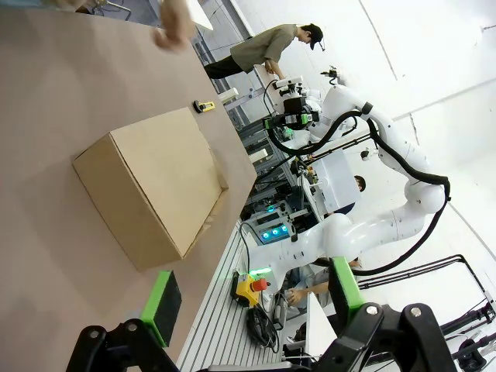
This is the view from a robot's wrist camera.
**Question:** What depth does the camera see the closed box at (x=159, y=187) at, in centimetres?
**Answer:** 34.9 centimetres

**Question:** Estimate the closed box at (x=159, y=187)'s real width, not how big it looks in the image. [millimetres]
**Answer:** 178 millimetres

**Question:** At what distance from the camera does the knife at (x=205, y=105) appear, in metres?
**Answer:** 0.792 metres

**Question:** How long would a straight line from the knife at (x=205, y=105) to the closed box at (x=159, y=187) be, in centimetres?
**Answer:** 50.6 centimetres

